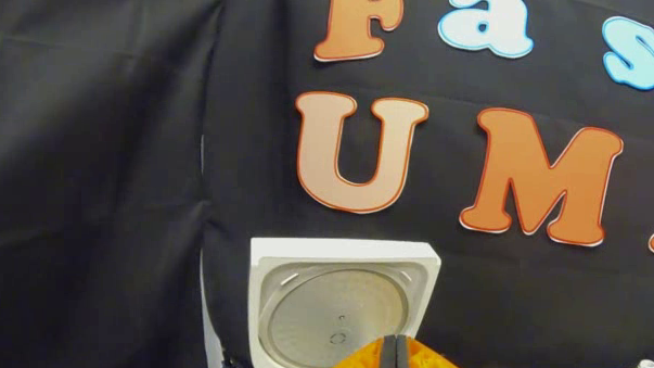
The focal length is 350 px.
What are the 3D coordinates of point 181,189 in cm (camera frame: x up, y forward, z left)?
(-1.3, 88.0, 39.6)

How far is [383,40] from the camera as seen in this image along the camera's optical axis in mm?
803

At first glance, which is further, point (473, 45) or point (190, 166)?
point (190, 166)

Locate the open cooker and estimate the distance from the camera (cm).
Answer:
(340, 309), 36.6 cm

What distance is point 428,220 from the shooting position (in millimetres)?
755

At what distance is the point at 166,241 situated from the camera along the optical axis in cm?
81.0

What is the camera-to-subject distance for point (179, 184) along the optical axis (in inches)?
34.25

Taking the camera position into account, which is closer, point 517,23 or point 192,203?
point 517,23

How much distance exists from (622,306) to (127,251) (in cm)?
121.8

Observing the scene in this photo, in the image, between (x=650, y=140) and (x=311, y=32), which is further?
(x=311, y=32)

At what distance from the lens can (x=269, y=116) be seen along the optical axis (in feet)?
3.005

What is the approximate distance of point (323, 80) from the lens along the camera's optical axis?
2.791ft

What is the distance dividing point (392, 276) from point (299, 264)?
0.112 m

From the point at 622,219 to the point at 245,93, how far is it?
41.39 inches

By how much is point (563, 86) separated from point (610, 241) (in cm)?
44.6

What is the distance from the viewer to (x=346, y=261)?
0.327 meters

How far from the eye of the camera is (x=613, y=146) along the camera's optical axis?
60.4 centimetres

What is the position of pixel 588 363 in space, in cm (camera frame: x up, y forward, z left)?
(-55.0, 60.5, -66.7)
